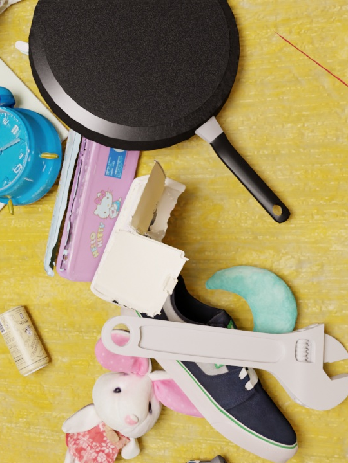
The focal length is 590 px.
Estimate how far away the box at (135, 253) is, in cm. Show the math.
Edges: (158, 162), (101, 299)
Actual span ≈ 14.7 cm
Span in pixels = √((158 - 101)² + (299 - 162)²) = 148 px
Distance = focal length × actual span / span in pixels = 590 × 14.7 / 148 = 58.6 cm
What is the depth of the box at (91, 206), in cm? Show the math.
Edges: (103, 146), (70, 280)
Actual span ≈ 15.8 cm
Span in pixels = √((103 - 70)² + (280 - 146)²) = 138 px
Distance = focal length × actual span / span in pixels = 590 × 15.8 / 138 = 67.6 cm
